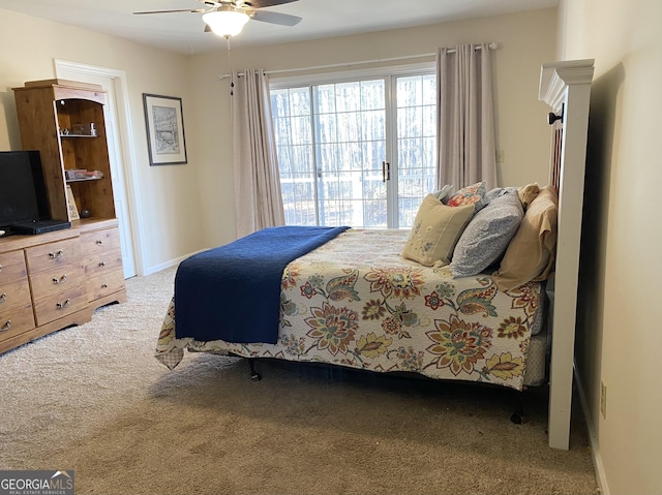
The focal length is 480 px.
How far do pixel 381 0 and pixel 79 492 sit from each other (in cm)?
391

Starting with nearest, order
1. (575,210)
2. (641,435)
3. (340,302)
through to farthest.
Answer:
(641,435) → (575,210) → (340,302)

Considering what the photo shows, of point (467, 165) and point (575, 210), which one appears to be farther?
point (467, 165)

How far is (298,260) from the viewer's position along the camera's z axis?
8.59 ft

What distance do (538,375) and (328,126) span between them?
3928mm

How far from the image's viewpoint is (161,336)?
8.88 feet

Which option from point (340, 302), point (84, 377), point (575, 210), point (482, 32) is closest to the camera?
point (575, 210)

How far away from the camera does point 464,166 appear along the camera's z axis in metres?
4.84

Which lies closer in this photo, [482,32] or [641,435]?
[641,435]

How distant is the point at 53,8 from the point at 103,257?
2.02m

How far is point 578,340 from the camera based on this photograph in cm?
254

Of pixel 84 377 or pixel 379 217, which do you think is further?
pixel 379 217

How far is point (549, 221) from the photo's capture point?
203 centimetres

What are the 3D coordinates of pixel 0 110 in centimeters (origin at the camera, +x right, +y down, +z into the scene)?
(-257, -107, 376)

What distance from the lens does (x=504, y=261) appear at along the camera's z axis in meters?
2.14

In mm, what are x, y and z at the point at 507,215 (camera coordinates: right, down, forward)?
(781, -142, 2139)

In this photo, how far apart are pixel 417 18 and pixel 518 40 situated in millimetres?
990

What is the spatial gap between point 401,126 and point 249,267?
3.18 meters

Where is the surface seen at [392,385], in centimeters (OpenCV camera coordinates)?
(33, 74, 258)

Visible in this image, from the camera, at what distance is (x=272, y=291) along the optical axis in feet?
8.05

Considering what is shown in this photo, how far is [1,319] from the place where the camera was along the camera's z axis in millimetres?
3158

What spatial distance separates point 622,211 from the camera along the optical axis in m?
1.54

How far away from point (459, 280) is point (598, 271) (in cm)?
55
